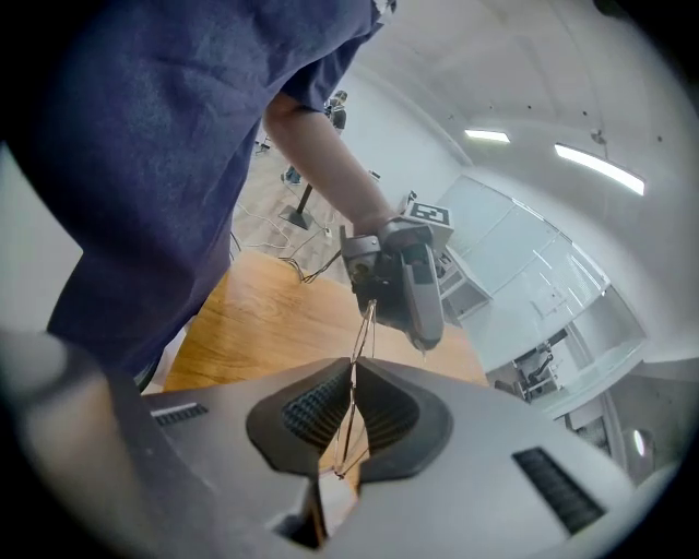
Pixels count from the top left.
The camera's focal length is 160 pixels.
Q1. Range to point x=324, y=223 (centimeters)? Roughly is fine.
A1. 239

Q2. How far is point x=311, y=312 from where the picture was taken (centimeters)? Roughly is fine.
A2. 37

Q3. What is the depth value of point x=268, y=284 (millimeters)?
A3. 358

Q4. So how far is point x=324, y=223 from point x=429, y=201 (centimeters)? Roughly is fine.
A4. 403

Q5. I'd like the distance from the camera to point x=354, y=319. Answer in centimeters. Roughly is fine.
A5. 43

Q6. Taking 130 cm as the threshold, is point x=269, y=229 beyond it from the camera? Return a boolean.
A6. true

